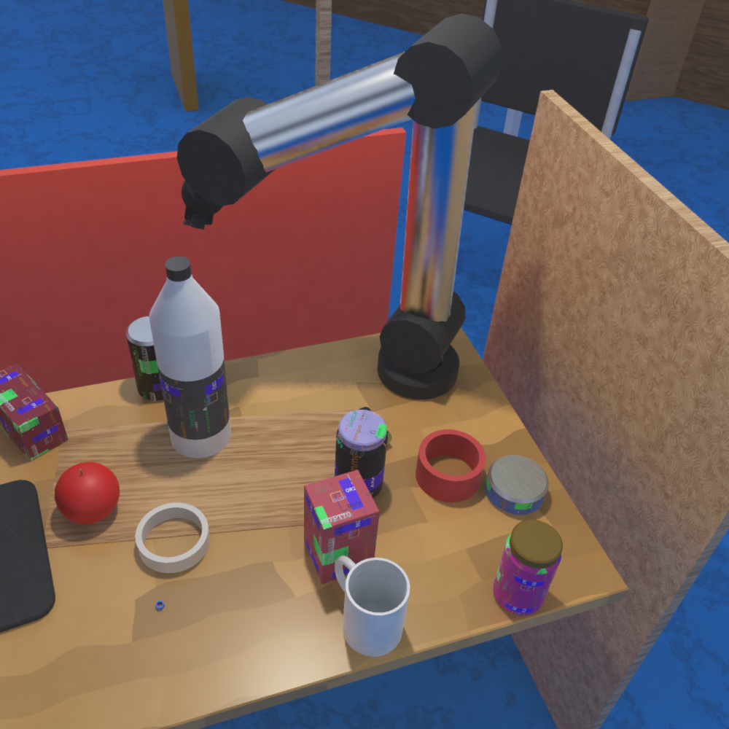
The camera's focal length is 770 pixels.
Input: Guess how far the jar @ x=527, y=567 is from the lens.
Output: 35.1 inches
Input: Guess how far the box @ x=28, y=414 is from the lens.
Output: 41.8 inches
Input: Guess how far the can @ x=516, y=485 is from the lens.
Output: 41.9 inches
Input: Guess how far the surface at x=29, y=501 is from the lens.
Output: 40.7 inches
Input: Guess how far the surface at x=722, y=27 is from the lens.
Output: 132.7 inches
